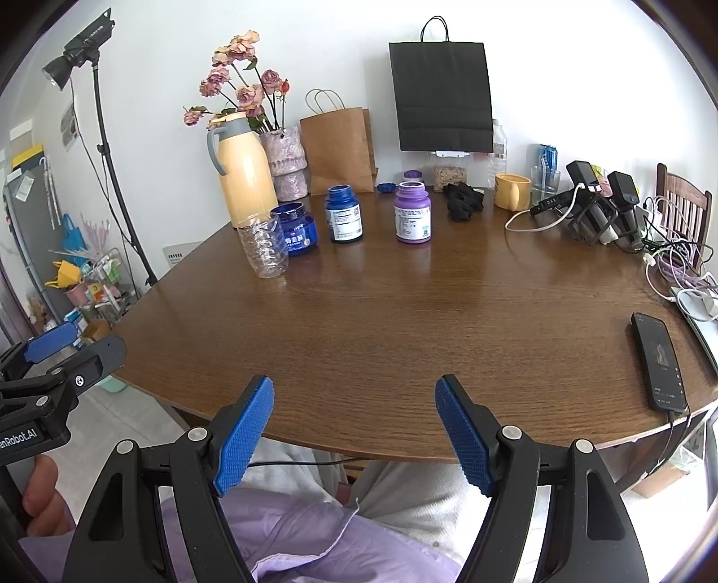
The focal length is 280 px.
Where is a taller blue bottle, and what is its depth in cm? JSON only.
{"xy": [344, 214], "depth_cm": 46.0}
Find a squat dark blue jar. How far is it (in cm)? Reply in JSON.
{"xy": [294, 228], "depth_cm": 45.4}
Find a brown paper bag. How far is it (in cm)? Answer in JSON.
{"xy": [337, 150], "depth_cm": 72.5}
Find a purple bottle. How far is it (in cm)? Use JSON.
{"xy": [413, 211], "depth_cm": 42.4}
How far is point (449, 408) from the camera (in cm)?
9.3
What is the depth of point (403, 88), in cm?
54.1
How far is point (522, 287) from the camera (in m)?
0.333
